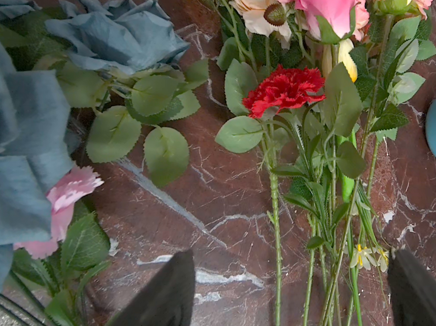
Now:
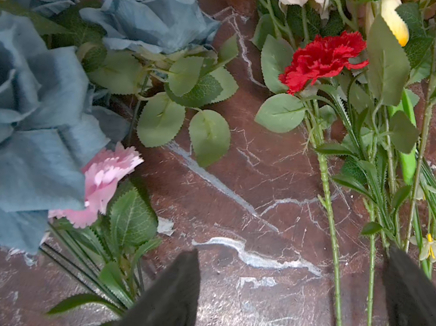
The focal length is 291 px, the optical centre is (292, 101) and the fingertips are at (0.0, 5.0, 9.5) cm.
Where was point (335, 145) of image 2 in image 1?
[288, 167]
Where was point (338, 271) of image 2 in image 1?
[280, 281]
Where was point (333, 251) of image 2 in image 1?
[277, 263]
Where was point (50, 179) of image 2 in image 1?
[16, 209]
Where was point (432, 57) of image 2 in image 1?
[373, 94]
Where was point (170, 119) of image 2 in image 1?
[124, 134]
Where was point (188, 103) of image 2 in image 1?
[148, 121]
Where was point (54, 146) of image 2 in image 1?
[22, 174]
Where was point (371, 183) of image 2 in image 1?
[316, 201]
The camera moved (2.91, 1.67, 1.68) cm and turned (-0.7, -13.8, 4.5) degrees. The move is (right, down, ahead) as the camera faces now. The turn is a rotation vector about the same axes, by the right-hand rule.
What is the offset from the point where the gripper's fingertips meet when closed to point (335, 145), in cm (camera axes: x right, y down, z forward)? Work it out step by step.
Same point in image 1: (288, 167)
Lens distortion: small
With the camera's turn undone = (288, 167) rotated by (0.7, 13.8, -4.5) degrees = (364, 162)
Shift in x = 364 - 335 = 29 px
Pixels from centre = 364 - 292 = 72 px
Depth = (focal length * move right - pixels from centre * move ahead) / shift = (291 * 2.91 - 72 * 1.68) / 29 = (846.81 - 120.96) / 29 = 725.85 / 29 = 25.0 cm
Right of the camera ~ 3.7 cm
Down from the camera ~ 3.5 cm
Offset = (right, down, depth) - fingertips = (3.7, 3.5, 25.0) - (0.0, 5.0, 9.5) = (3.7, -1.5, 15.5) cm
Between the fingers? no
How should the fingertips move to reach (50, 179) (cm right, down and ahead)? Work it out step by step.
Same point in image 1: (16, 209)
Lens distortion: small
With the camera's turn undone = (16, 209) rotated by (0.7, 13.8, -4.5) degrees = (134, 203)
Shift in x = 134 - 50 = 84 px
Pixels from centre = 134 - 292 = -158 px
Depth = (focal length * move right - pixels from centre * move ahead) / shift = (291 * 2.91 - (-158) * 1.68) / 84 = (846.81 - (-265.44)) / 84 = 1112.25 / 84 = 13.2 cm
Right of the camera ~ -11.0 cm
Down from the camera ~ 3.3 cm
Offset = (right, down, depth) - fingertips = (-11.0, 3.3, 13.2) - (0.0, 5.0, 9.5) = (-11.0, -1.7, 3.7) cm
Between the fingers? no
